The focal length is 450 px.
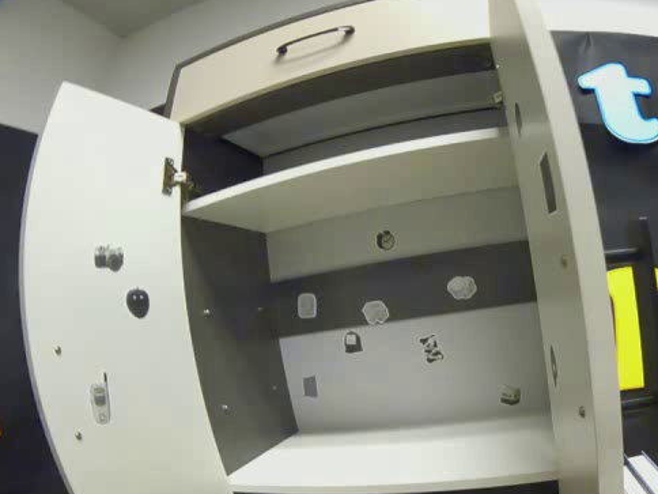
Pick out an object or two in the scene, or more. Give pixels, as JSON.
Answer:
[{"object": "dark bar handle", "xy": [646, 323]}]

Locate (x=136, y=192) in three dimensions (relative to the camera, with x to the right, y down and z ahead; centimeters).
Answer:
(-26.9, -9.6, 55.4)

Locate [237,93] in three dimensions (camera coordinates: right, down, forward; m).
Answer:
(-0.152, -0.259, 0.605)

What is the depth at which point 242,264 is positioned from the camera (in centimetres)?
75.7

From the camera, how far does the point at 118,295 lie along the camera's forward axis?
1.600ft

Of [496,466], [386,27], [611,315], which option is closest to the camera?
[611,315]

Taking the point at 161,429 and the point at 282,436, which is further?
the point at 282,436

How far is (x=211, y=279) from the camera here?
2.196 feet

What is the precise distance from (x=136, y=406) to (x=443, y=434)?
0.439 meters

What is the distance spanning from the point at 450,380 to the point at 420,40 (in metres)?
0.597

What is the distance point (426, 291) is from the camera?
0.702 m

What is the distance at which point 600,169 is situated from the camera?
803 mm

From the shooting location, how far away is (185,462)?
47.7cm

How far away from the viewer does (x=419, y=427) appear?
2.067ft

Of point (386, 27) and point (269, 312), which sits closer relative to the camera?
point (386, 27)

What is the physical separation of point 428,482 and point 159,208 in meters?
0.534

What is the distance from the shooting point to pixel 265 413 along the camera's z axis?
682 mm

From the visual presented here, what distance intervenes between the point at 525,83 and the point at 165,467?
0.564 meters
